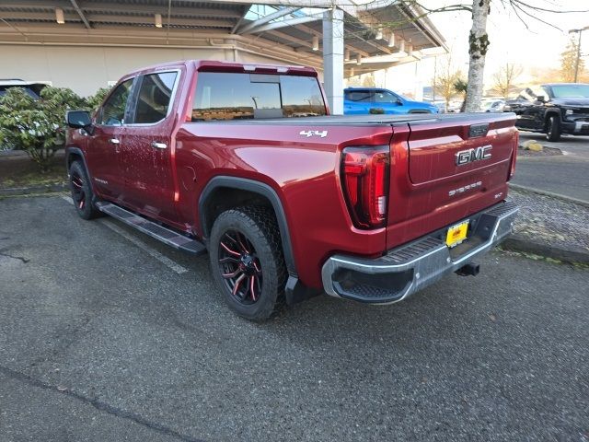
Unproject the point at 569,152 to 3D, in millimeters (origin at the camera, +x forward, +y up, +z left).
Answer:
(10945, 1753, -7026)

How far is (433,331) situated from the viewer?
3072 millimetres

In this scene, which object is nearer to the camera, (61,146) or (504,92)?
(61,146)

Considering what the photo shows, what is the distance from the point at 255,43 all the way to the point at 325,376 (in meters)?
18.9

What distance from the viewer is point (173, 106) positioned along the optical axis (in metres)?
3.58

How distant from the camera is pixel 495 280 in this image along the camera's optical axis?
389cm

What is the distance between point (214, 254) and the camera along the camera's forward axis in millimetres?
3340

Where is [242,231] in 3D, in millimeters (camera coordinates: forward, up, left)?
(2969, -73, 361)

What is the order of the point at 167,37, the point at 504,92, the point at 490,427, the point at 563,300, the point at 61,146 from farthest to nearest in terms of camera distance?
the point at 504,92
the point at 167,37
the point at 61,146
the point at 563,300
the point at 490,427

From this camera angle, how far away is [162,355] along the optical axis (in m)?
2.79

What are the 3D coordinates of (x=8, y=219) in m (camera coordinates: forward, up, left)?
(6.06, 0.02, 4.05)

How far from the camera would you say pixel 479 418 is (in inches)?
87.8

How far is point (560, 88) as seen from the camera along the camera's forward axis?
13344 mm

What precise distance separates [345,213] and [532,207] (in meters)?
4.43

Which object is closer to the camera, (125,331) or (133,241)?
(125,331)

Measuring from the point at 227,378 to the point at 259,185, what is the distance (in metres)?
1.20

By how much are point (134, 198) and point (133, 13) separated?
41.8ft

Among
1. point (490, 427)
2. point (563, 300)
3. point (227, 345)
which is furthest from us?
point (563, 300)

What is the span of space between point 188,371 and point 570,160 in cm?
989

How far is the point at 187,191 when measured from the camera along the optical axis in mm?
3475

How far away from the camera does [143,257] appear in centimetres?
454

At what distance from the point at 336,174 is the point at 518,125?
14.5 m

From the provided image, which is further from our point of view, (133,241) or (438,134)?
(133,241)
